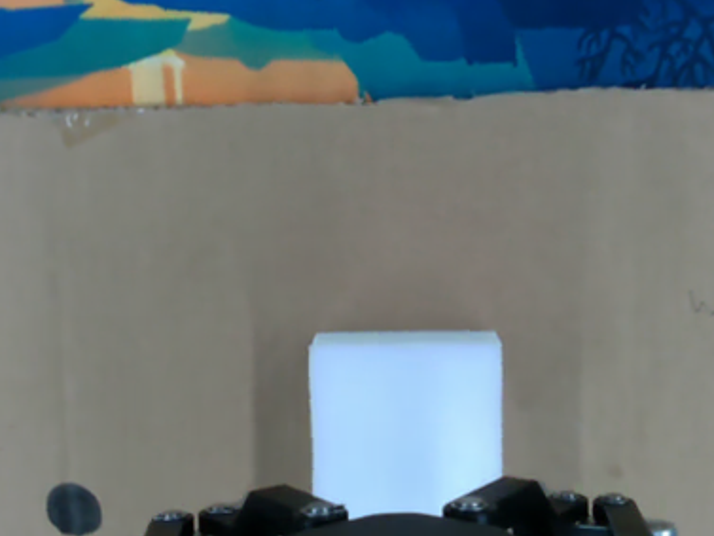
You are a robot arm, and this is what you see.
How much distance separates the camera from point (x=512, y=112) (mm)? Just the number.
327
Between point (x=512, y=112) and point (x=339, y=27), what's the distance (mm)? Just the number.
74
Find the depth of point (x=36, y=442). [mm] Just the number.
351
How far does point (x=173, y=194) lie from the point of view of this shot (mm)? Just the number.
340
